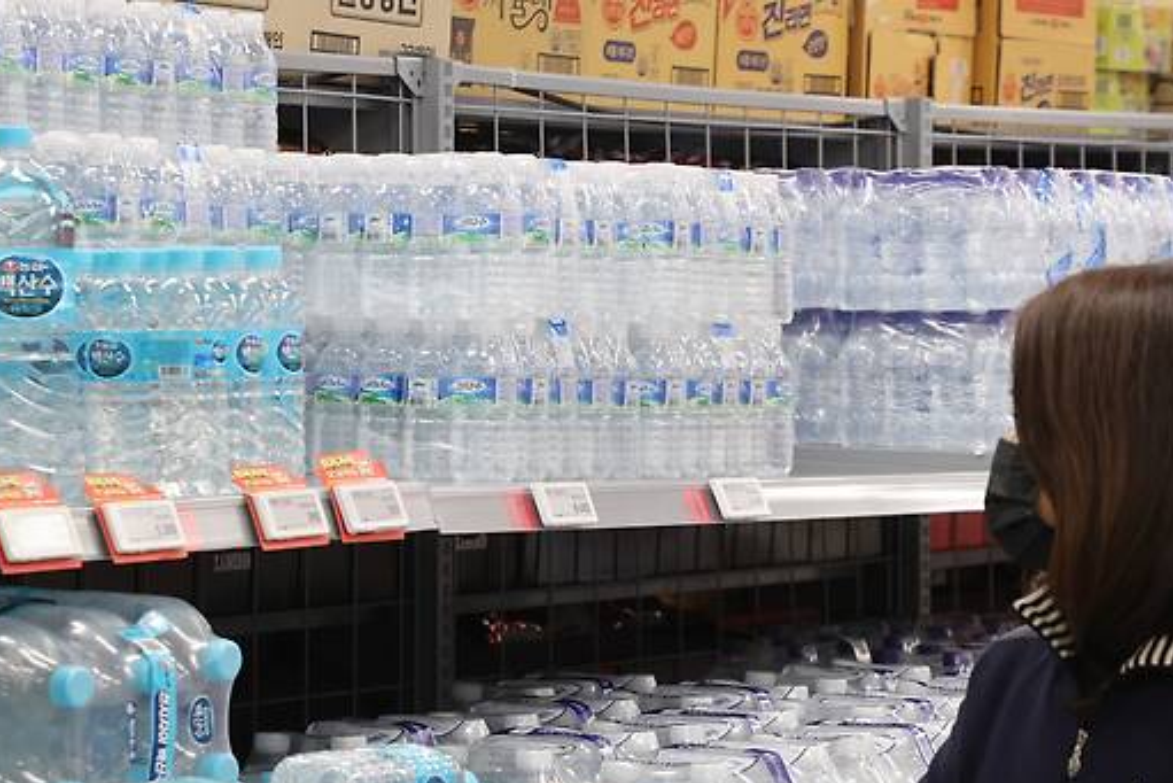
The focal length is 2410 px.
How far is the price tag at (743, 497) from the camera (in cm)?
332.8
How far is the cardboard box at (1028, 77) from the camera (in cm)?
543.4
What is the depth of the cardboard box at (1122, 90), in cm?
580.1
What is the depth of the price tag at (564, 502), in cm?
307.8
